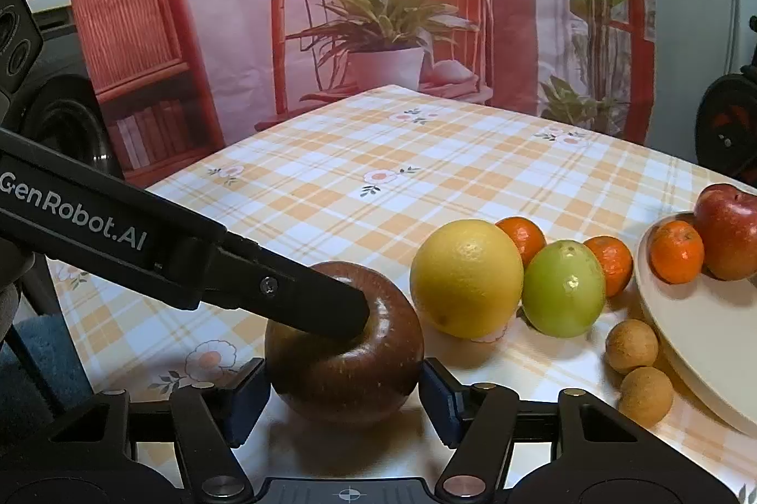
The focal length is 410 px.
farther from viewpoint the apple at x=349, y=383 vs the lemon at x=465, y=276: the lemon
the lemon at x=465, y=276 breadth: 5.4 cm
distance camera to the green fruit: 17.0 cm
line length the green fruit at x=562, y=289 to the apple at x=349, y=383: 11.4 cm
